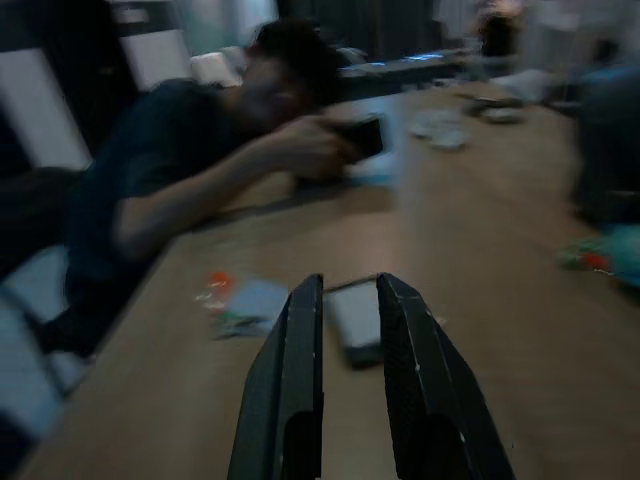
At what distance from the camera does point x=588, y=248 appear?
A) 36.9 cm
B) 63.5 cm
A

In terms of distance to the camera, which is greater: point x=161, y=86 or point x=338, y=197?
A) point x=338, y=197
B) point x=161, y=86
B

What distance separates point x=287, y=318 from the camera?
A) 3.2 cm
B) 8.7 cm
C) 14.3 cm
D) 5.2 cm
B

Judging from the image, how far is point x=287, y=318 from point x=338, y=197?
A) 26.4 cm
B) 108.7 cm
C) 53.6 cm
C

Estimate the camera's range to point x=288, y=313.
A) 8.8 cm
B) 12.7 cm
A

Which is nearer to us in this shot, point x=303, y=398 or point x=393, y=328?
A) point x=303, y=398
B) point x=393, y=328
A

